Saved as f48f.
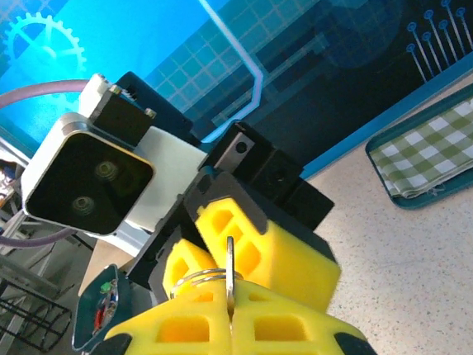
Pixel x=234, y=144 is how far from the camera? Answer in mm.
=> 167 millimetres
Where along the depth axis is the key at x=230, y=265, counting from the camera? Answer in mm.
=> 79 millimetres
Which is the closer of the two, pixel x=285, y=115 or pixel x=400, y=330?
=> pixel x=400, y=330
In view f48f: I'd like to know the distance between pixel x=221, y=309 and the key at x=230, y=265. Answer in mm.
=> 11 millimetres
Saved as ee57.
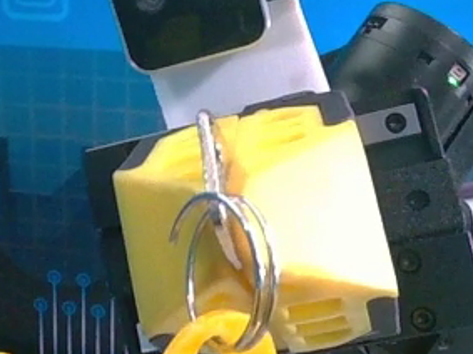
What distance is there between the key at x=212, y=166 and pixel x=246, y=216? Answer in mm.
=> 17 millimetres
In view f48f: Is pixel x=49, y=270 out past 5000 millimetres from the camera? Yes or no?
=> no
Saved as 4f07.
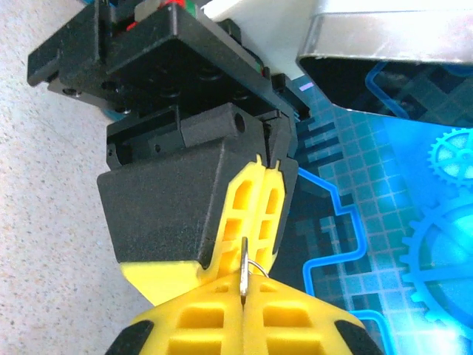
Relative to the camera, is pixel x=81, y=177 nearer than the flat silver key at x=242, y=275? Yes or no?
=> no
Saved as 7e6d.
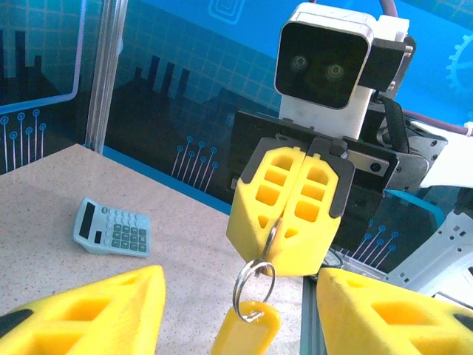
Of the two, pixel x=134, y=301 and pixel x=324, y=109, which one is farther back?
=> pixel x=324, y=109
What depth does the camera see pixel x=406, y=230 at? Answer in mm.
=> 754 millimetres
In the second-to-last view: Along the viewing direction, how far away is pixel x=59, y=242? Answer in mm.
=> 392 millimetres
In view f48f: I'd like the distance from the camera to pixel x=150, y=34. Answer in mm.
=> 635 millimetres
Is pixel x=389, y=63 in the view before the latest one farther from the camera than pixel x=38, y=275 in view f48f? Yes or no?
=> no
